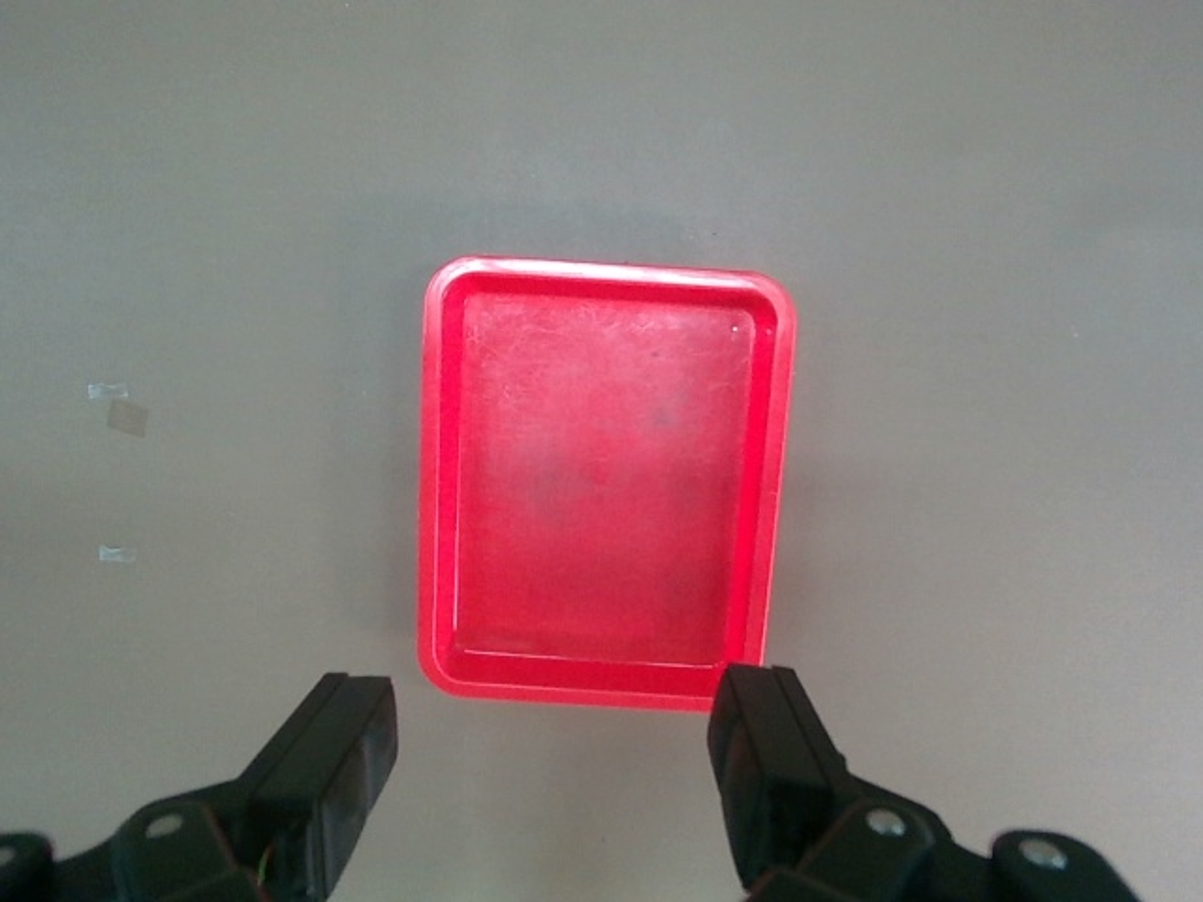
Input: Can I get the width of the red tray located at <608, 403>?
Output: 26.5 centimetres
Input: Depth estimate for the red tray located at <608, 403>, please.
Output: 55.7 centimetres
